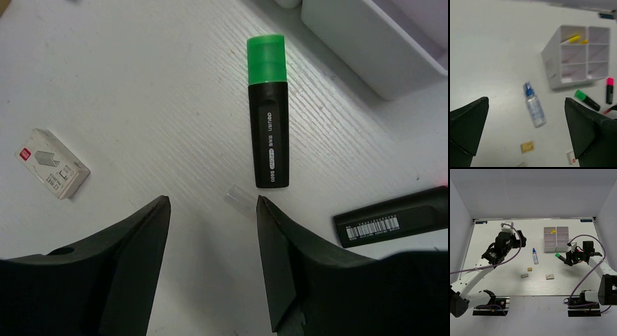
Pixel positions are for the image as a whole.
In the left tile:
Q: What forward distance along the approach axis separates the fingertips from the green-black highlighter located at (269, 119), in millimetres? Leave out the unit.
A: 66
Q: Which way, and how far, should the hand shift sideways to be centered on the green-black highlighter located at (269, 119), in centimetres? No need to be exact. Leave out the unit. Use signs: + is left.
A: -4
